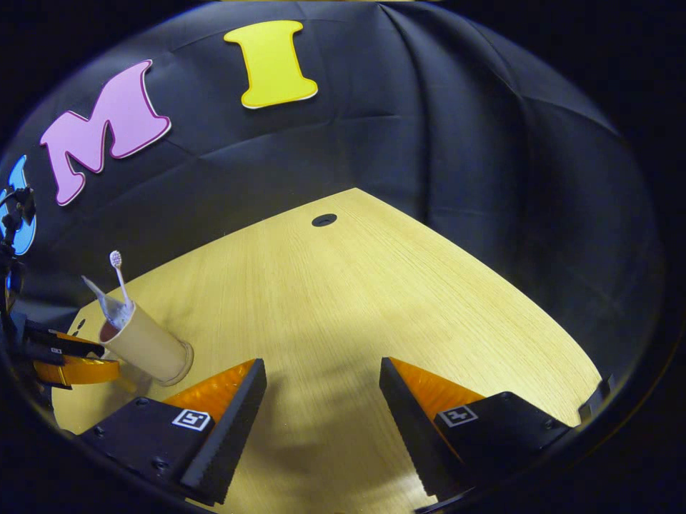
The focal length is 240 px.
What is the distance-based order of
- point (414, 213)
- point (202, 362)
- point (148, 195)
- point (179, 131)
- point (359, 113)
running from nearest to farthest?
point (202, 362) → point (179, 131) → point (148, 195) → point (359, 113) → point (414, 213)

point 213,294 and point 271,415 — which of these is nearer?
point 271,415

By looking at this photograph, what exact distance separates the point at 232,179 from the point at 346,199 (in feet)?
0.876

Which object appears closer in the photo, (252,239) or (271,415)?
(271,415)

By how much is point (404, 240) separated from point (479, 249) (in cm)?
30.4

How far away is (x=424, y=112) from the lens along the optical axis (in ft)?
1.421

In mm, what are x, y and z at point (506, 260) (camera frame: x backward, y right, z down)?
(-484, 423, 7)

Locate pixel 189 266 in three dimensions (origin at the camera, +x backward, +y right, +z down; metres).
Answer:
(-0.437, -0.345, 0.023)

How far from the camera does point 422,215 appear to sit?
59.0cm

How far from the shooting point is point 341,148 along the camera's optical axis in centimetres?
49.4

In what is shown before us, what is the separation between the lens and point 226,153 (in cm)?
39.4

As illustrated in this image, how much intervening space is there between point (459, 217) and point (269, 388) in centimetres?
54.1

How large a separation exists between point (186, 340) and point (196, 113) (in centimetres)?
47.3

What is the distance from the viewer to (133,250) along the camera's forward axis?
1.356 ft

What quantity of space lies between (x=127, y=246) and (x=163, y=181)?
0.756 feet

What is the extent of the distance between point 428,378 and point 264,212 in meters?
0.525

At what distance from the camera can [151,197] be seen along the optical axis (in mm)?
362

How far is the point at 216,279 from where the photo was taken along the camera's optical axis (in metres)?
0.364

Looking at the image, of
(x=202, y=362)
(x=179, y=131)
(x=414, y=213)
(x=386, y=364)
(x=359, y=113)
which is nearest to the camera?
(x=386, y=364)

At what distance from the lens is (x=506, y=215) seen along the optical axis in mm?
430

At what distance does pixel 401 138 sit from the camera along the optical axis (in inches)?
19.48

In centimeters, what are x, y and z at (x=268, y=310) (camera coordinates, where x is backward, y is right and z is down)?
(-27.5, -9.4, 7.7)

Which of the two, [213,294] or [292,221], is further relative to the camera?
[292,221]
